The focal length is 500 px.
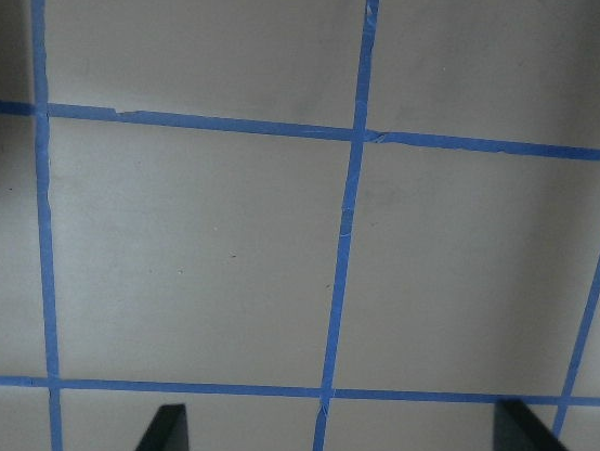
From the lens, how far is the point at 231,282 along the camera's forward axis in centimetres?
44.7

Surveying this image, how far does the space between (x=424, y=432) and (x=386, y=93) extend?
332 mm

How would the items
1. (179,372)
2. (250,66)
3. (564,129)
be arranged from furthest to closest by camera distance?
(179,372)
(564,129)
(250,66)

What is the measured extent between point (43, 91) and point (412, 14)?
11.57 inches

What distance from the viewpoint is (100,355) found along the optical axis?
0.456 m

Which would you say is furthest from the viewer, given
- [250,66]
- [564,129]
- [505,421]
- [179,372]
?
[179,372]

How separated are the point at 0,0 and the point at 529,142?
433 millimetres

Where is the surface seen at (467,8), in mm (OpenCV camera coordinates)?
(132, -172, 399)

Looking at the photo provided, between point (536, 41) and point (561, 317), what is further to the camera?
point (561, 317)

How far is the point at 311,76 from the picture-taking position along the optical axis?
0.404 metres

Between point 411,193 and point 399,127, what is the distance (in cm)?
5.8

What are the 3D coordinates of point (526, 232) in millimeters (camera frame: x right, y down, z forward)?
(204, 6, 454)

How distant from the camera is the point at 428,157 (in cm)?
42.9

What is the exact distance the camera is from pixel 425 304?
0.466m

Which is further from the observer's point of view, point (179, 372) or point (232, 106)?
point (179, 372)

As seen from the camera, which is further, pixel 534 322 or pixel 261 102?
pixel 534 322

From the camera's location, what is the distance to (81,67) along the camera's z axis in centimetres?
39.0

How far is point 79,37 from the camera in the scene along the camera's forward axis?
0.384 m

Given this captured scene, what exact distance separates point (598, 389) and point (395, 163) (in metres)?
0.320

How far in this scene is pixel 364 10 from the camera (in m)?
0.394

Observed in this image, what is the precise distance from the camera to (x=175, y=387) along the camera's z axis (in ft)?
1.544

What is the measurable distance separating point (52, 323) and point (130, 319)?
6.8cm

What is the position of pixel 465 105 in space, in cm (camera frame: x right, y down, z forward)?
(13.7, -9.9, 41.9)
